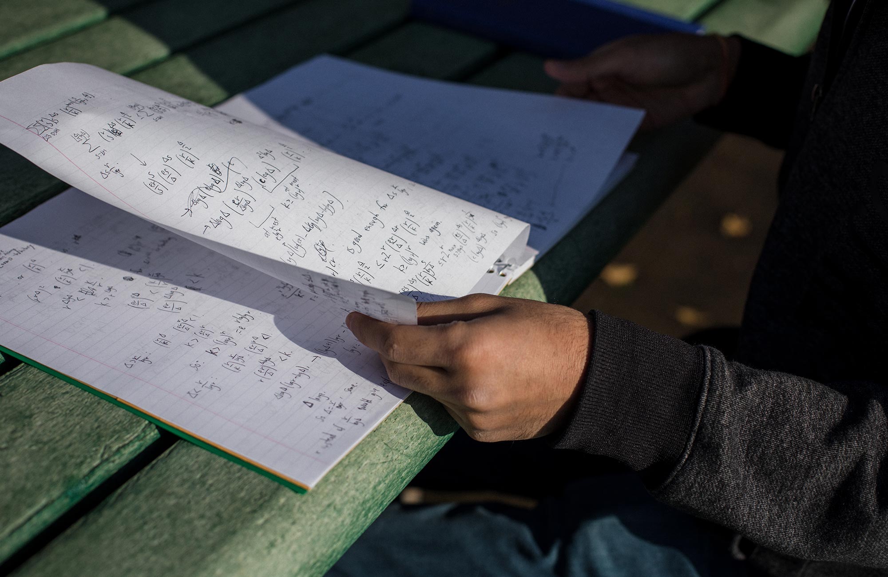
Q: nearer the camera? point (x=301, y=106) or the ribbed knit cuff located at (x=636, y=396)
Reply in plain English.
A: Checking point (x=301, y=106) against the ribbed knit cuff located at (x=636, y=396), the one with less depth is the ribbed knit cuff located at (x=636, y=396).
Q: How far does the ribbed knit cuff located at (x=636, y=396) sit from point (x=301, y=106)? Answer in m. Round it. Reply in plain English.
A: A straight line from point (x=301, y=106) to the ribbed knit cuff located at (x=636, y=396) would be 0.37 m long.
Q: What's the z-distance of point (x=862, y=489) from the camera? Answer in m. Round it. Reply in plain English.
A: Point (x=862, y=489) appears at a camera distance of 0.46 m.
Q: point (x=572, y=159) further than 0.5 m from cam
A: yep
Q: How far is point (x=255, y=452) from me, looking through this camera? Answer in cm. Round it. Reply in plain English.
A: The estimated depth of point (x=255, y=452) from the camera is 42 cm.
